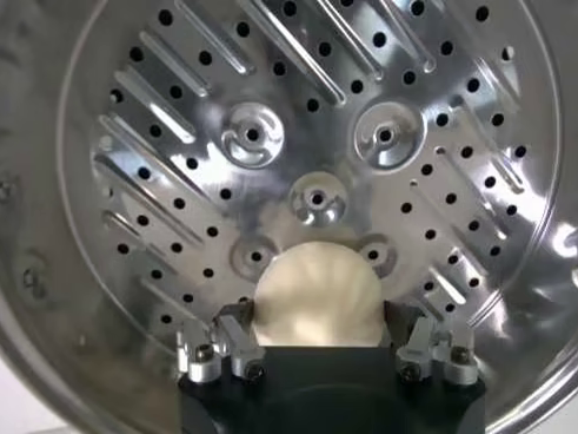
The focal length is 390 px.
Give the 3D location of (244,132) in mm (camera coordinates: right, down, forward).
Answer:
(-23, -44, 208)

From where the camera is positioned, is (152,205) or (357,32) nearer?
(357,32)

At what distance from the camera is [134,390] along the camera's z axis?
210 millimetres

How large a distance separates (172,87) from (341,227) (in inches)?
4.64

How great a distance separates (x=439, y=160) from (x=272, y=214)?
0.322 ft

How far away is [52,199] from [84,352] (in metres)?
0.080

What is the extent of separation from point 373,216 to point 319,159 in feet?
0.152

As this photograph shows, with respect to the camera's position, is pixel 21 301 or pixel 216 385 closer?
pixel 216 385

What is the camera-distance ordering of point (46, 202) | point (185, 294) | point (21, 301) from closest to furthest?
point (21, 301) < point (46, 202) < point (185, 294)

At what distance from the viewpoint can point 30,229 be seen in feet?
0.616

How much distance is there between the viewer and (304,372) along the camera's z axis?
0.149 meters

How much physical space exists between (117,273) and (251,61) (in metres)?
0.144

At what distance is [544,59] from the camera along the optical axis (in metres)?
0.195

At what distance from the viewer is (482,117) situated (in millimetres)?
206

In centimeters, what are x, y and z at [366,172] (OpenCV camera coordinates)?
(4.3, -2.4, 21.6)

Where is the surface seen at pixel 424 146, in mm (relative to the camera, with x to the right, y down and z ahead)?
(74, -38, 211)

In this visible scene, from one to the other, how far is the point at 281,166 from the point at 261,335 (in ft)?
0.325

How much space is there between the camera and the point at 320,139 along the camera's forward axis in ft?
0.687

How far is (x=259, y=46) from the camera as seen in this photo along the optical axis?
0.630 ft

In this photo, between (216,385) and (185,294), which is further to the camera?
(185,294)

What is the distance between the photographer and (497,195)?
8.74 inches

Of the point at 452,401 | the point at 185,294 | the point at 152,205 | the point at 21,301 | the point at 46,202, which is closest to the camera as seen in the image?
the point at 452,401

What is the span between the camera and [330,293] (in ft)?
0.754
